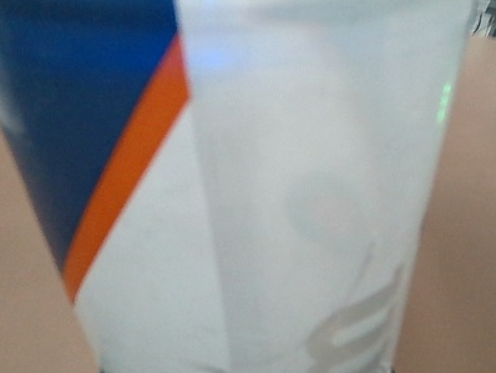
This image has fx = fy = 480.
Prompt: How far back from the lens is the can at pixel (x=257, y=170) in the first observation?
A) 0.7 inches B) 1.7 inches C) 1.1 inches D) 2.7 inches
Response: D) 2.7 inches

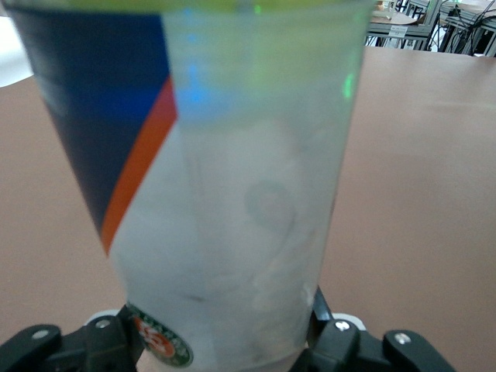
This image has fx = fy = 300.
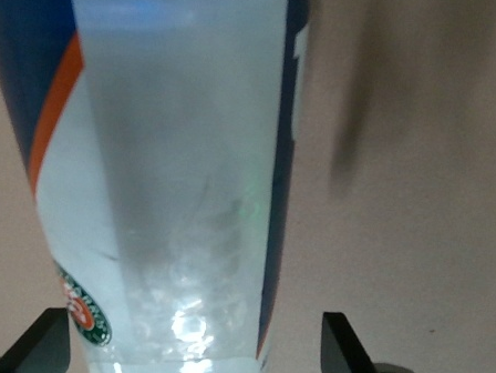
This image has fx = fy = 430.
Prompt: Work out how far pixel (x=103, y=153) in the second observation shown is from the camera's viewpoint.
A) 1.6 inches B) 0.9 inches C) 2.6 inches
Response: C) 2.6 inches

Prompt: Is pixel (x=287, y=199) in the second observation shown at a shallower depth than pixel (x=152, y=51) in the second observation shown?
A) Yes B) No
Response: B) No

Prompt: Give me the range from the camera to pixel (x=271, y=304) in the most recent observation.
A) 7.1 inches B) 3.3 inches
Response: A) 7.1 inches

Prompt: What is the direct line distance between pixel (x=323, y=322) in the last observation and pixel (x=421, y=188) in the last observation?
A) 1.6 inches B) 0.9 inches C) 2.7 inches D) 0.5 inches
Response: C) 2.7 inches

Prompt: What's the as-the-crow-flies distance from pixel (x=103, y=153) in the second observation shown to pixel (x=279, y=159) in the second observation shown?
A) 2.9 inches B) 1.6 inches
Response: B) 1.6 inches

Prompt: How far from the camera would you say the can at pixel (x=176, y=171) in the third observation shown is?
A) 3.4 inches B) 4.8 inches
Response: A) 3.4 inches

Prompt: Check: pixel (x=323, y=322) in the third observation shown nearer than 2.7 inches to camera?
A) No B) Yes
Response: A) No

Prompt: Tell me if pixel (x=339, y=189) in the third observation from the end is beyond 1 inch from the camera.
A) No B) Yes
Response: B) Yes

